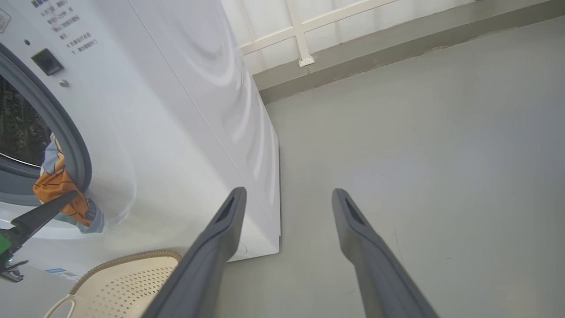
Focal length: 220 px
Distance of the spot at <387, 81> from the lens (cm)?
65.8
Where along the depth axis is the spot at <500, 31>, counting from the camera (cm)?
63.6
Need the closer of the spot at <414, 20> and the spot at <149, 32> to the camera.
spot at <149, 32>
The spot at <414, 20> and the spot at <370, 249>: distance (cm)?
98.8
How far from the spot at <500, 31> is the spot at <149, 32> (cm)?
94.9
